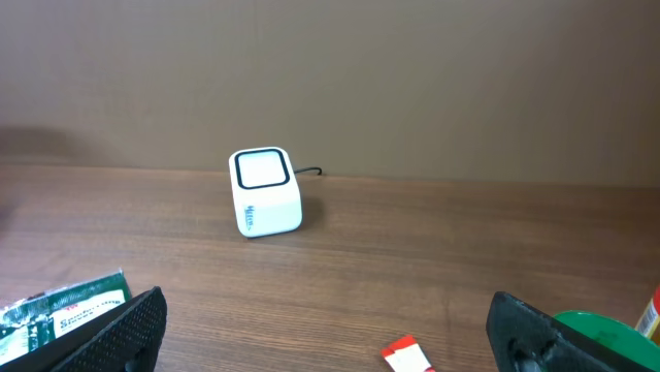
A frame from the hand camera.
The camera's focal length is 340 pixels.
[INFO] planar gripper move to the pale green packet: 27.1cm left, then 17.7cm down.
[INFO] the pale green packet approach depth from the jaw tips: 16.7cm.
